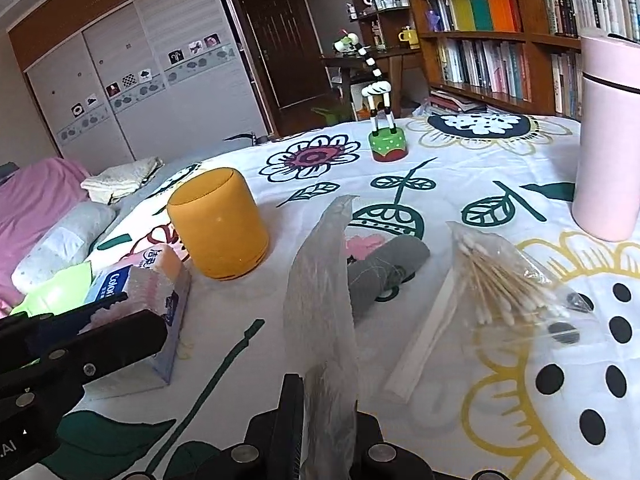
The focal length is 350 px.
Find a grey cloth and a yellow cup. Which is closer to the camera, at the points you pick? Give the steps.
Grey cloth: pixel (388, 264), depth ≈ 22.8 cm
Yellow cup: pixel (214, 210), depth ≈ 25.6 cm
Compare the depths: 22.8 < 25.6
Answer: grey cloth
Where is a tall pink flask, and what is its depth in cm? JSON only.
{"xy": [611, 187], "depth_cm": 18.6}
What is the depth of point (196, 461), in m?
0.179
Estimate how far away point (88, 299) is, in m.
0.257
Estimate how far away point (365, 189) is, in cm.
35.4
